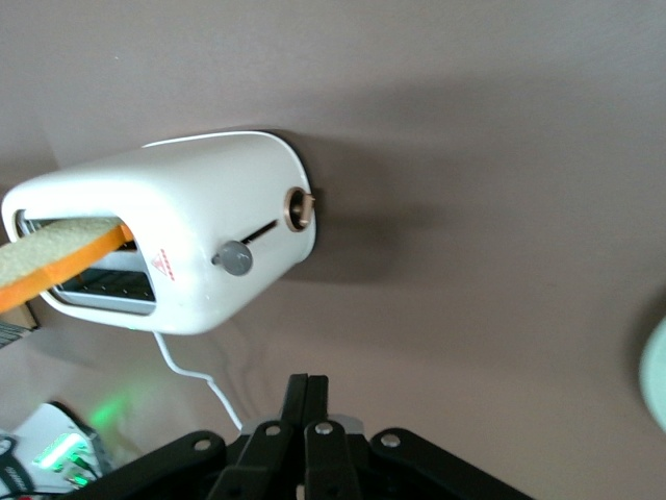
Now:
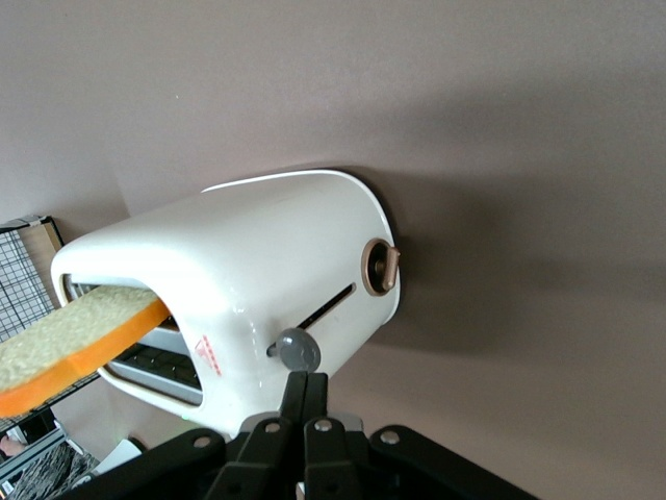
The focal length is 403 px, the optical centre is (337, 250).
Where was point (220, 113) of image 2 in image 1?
[159, 76]
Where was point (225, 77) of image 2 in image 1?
[165, 44]
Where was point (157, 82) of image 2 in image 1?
[95, 42]
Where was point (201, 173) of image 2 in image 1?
[139, 131]
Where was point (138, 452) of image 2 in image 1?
[61, 415]
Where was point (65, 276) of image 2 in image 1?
[18, 212]
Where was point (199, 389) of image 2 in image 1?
[151, 299]
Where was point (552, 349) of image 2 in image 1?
[425, 273]
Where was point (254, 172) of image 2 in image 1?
[191, 132]
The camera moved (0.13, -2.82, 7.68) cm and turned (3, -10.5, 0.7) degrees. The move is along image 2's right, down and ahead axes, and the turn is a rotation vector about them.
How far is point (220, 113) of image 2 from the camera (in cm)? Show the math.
In image 1: (159, 76)
Lens distortion: small
Corrected for the turn = (159, 76) rotated by (-3, 10.5, -0.7) degrees = (242, 112)
Disparity in x = 242 − 220 = 22 px
Pixels from centre = 242 − 337 = -95 px
Depth = (focal length × move right − pixels from centre × move ahead) ÷ disparity = (403 × 0.13 − (-95) × 7.68) ÷ 22 = (52.39 − (-729.6)) ÷ 22 = 781.99 ÷ 22 = 35.5 cm
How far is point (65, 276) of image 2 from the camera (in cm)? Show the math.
In image 1: (18, 212)
Lens distortion: small
Corrected for the turn = (18, 212) rotated by (-3, 10.5, -0.7) degrees = (124, 239)
Disparity in x = 124 − 65 = 59 px
Pixels from centre = 124 − 337 = -213 px
Depth = (focal length × move right − pixels from centre × move ahead) ÷ disparity = (403 × 0.13 − (-213) × 7.68) ÷ 59 = (52.39 − (-1635.84)) ÷ 59 = 1688.23 ÷ 59 = 28.6 cm
